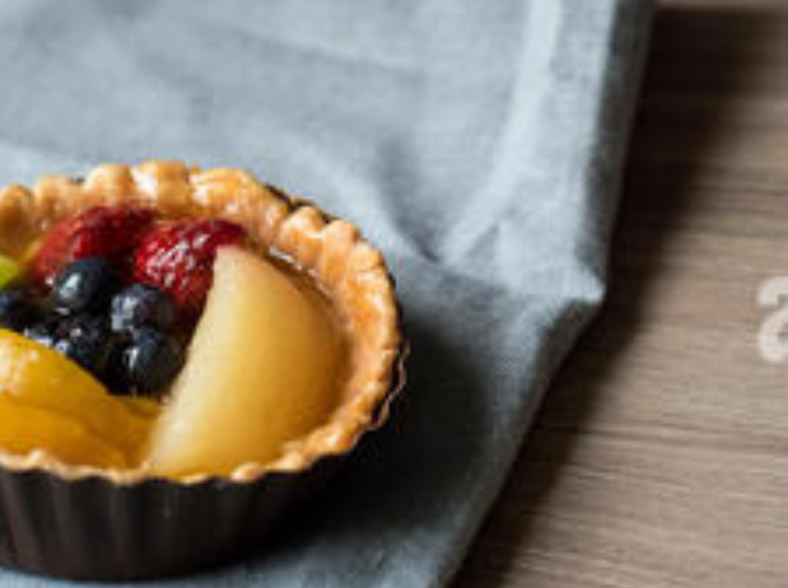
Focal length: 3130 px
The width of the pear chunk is 2.6 cm.
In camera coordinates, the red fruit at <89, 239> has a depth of 56.5 cm.
